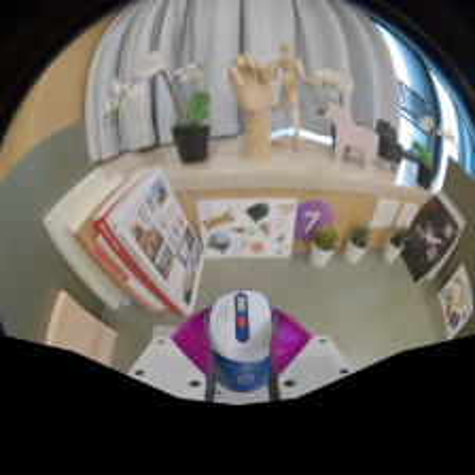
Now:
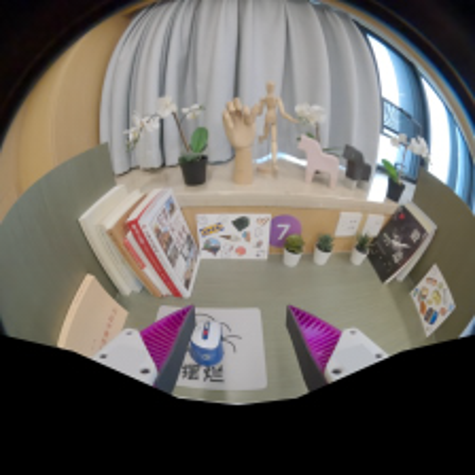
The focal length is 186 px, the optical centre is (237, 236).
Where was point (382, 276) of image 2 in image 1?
[416, 276]
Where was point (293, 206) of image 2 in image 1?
[326, 189]
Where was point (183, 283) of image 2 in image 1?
[182, 296]
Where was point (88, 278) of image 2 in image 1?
[61, 297]
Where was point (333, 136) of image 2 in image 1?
[356, 113]
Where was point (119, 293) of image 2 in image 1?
[106, 307]
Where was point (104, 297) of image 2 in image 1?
[85, 318]
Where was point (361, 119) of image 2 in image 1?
[381, 97]
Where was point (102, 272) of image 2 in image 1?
[81, 285]
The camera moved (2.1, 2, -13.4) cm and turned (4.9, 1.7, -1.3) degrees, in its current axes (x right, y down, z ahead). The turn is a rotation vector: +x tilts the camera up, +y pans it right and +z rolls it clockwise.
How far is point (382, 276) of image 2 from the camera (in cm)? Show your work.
Match in image 1: (416, 276)
Lens distortion: too large to triangulate
Estimated depth ≈ 46.8 cm
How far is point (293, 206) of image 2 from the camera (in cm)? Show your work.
Match in image 1: (326, 189)
Lens distortion: too large to triangulate
Estimated depth ≈ 49.6 cm
